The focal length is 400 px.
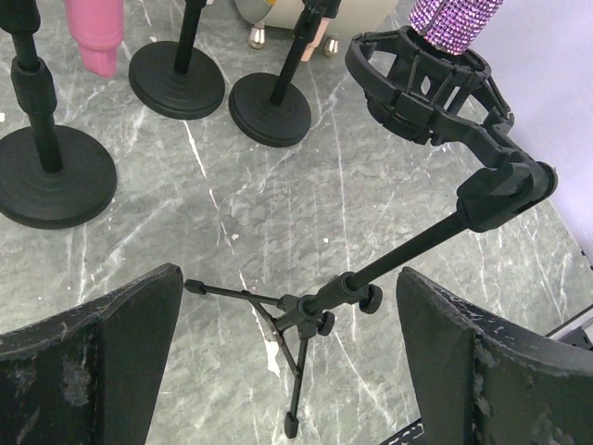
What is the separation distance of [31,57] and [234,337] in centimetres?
28.1

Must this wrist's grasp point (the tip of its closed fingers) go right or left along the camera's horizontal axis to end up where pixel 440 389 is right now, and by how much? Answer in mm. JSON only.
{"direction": "right", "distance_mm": 39}

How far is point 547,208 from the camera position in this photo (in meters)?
0.696

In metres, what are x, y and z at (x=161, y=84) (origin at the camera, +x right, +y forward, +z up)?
(-0.156, 0.465, 0.159)

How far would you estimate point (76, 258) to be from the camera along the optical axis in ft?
1.211

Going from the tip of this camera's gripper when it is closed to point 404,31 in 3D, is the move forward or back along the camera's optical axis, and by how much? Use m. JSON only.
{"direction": "forward", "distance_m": 0.046}

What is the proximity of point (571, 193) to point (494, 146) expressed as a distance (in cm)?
70.2

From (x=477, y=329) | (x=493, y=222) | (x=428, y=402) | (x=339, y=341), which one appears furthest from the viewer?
(x=339, y=341)

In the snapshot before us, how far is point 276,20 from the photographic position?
0.523m

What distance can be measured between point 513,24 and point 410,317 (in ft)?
2.758

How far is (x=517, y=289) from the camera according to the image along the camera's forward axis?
1.898 feet

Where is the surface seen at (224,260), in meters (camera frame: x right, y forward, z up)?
(-0.075, 0.423, -0.040)

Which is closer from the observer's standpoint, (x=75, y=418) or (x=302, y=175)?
(x=75, y=418)

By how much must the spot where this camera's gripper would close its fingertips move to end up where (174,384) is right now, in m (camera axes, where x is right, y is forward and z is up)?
(-0.106, 0.207, -0.126)

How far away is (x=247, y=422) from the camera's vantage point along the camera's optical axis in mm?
366

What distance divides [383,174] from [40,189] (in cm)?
41.3

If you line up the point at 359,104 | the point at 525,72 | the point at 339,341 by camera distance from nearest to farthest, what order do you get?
the point at 339,341
the point at 359,104
the point at 525,72

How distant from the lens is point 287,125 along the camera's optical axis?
0.516 meters

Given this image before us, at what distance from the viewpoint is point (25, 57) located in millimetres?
258

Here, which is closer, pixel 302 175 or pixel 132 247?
pixel 132 247

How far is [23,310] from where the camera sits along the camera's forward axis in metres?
0.336

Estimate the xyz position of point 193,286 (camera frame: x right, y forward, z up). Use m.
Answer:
(-0.098, 0.384, -0.061)

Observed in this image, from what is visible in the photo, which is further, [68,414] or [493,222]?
[493,222]

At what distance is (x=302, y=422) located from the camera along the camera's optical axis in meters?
0.384

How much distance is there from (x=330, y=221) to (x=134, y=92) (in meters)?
0.276

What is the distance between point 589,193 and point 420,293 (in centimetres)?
76.9

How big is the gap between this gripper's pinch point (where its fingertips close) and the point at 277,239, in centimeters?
31.0
